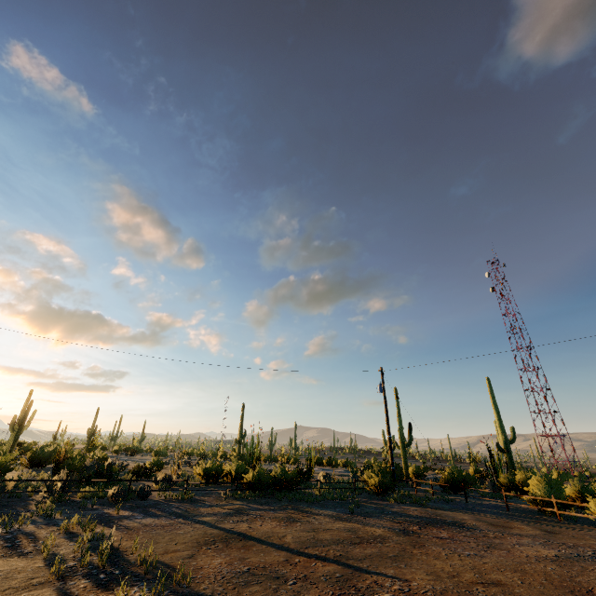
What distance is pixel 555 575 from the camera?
652cm

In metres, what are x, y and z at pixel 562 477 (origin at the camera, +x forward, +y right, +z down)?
(53.09, 47.20, 31.94)

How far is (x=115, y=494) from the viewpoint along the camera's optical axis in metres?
13.4

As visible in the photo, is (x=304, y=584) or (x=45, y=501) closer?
(x=304, y=584)

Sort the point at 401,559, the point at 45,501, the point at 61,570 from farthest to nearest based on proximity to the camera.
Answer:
the point at 45,501 → the point at 401,559 → the point at 61,570

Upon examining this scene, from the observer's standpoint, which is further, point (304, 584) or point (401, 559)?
point (401, 559)

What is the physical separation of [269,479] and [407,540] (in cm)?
983

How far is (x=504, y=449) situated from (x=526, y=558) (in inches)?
881

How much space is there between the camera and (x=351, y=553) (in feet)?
25.7

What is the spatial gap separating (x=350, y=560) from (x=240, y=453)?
198 feet

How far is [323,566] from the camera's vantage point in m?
6.81

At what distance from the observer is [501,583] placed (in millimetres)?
6141

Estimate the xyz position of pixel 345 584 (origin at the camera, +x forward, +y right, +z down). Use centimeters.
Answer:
(597, 96, 574)

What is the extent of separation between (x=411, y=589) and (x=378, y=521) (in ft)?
23.5

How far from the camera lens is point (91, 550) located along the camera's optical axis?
7.43m

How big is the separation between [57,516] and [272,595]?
995 cm

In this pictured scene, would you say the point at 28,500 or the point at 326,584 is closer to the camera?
the point at 326,584

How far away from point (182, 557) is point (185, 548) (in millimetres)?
745

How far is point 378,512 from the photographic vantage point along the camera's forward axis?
1391 cm

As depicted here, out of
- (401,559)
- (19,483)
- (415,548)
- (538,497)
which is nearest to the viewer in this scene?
(401,559)

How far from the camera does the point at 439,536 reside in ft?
32.4

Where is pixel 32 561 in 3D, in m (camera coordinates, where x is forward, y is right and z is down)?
(6.68, -5.96, 5.89)

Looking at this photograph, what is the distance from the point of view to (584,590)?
19.1 ft
